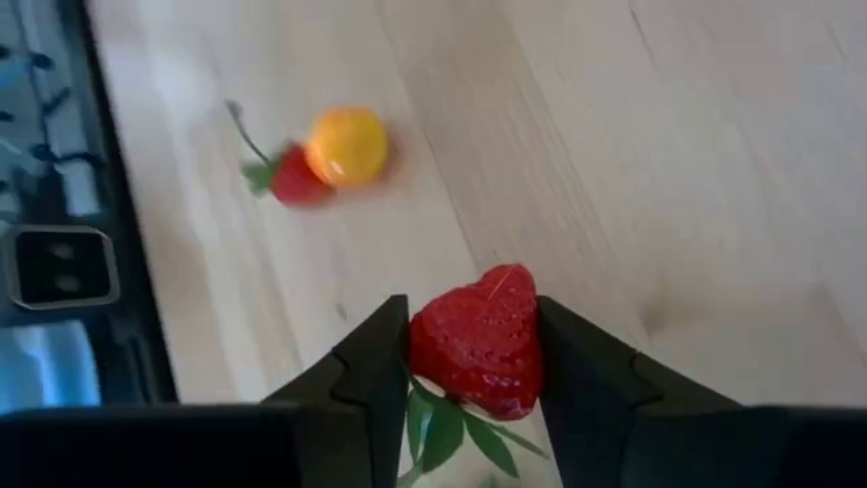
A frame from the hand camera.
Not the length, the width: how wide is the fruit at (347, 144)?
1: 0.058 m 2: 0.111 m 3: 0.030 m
3: 0.030 m
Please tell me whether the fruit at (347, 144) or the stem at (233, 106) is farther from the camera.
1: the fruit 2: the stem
2: the stem
